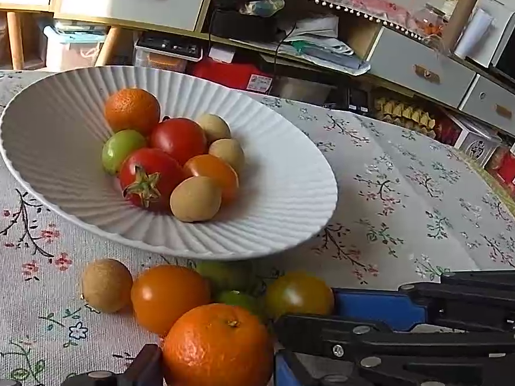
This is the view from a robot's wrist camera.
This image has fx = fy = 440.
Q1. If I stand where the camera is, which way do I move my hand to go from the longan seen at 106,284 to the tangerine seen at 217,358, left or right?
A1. right

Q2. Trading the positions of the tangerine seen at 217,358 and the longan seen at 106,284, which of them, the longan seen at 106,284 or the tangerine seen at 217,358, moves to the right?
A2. the longan

